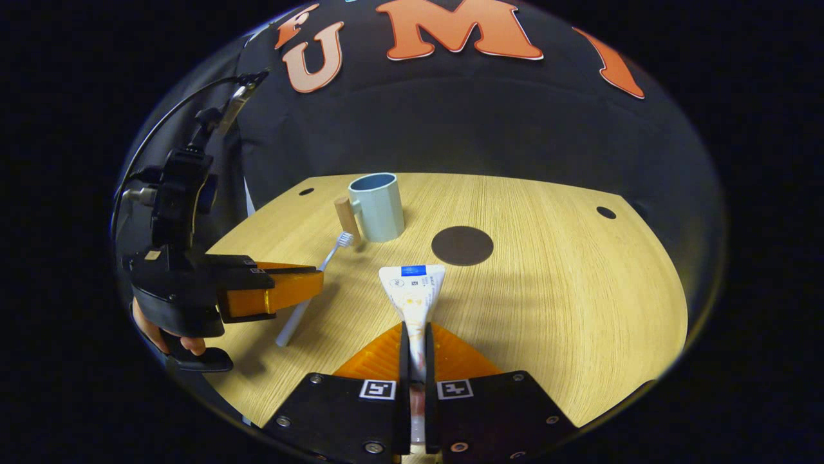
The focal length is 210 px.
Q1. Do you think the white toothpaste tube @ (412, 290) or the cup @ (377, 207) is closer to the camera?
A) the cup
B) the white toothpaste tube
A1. B

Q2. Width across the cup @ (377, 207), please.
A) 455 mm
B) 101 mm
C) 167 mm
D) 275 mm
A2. B

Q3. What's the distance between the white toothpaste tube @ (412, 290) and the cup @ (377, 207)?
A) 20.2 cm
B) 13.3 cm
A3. A

